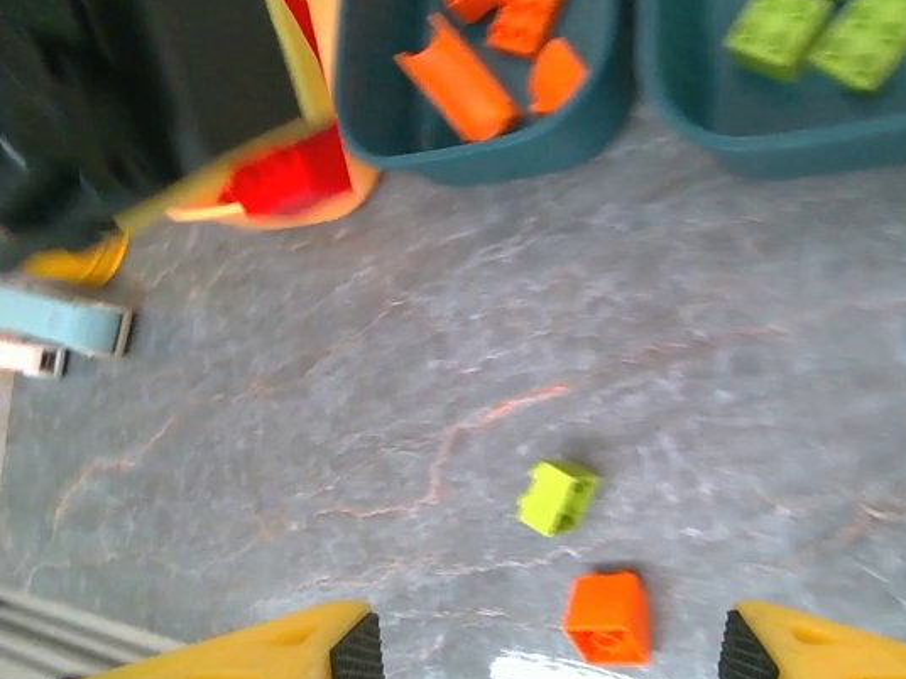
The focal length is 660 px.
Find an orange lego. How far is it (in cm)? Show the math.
Position in the image: (605, 624)
Endpoints: (606, 575), (606, 664)
Size in pixels = 664 - 575 = 89 px
Real size: about 4.3 cm
Distance from the camera = focal length * real size / size in pixels = 660 * 4.3 / 89 = 31.9 cm
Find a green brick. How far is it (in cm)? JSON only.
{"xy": [888, 17], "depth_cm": 28.3}
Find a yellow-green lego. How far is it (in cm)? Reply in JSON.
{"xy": [558, 499], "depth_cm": 31.3}
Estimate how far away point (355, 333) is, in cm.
42.2
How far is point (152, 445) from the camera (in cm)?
50.5
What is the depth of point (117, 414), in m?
0.530
